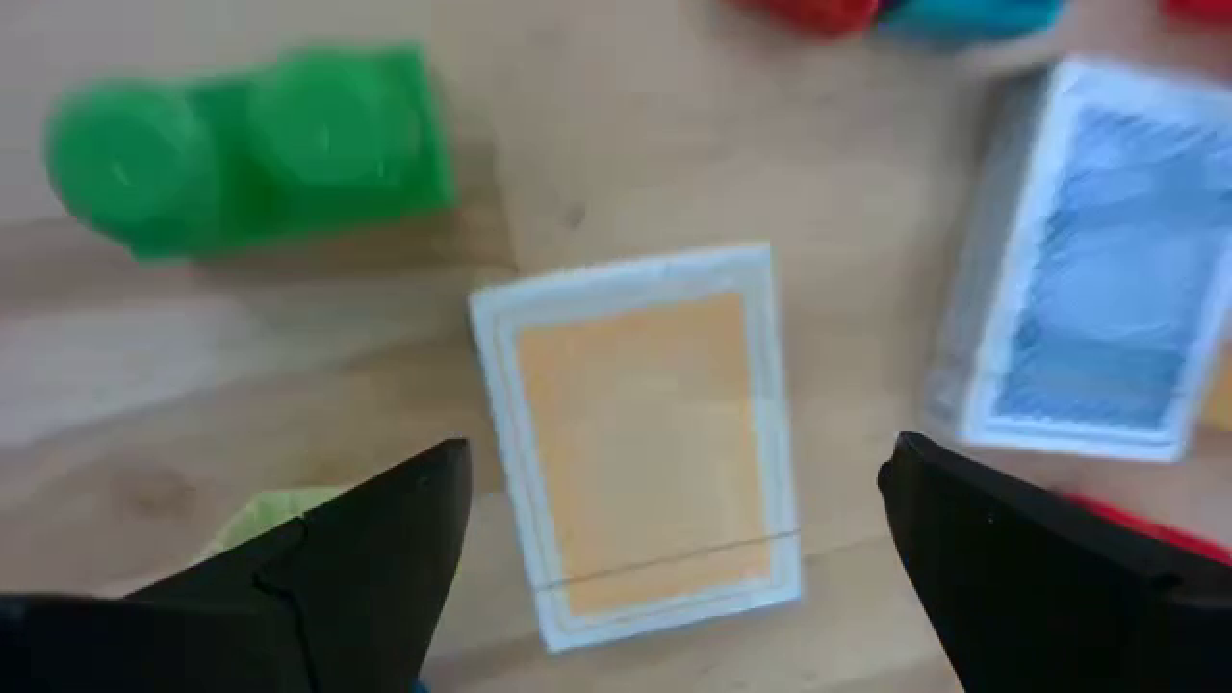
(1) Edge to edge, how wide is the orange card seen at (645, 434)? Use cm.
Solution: 6.6
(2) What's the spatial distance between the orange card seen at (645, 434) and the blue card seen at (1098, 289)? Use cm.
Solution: 11.4
